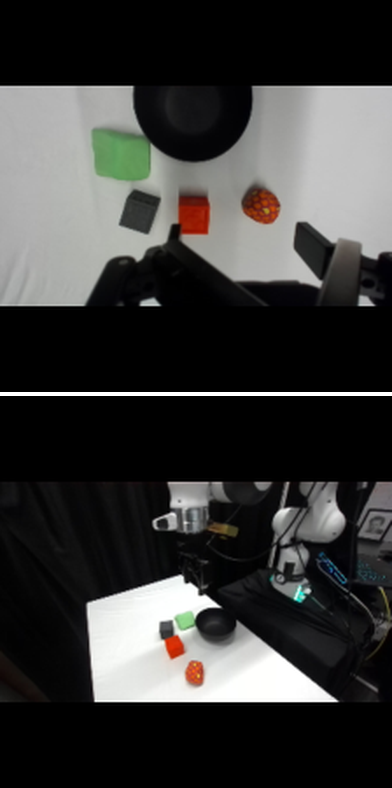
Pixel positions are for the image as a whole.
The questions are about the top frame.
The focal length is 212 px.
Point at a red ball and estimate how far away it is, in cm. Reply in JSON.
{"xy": [261, 203], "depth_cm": 36.9}
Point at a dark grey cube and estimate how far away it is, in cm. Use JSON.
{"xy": [140, 210], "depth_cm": 37.4}
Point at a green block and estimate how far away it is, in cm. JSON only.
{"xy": [121, 152], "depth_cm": 34.7}
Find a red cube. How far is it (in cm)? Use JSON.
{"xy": [195, 214], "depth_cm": 38.0}
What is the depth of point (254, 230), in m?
0.448
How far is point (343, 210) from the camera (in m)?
0.442
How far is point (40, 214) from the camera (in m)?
0.419
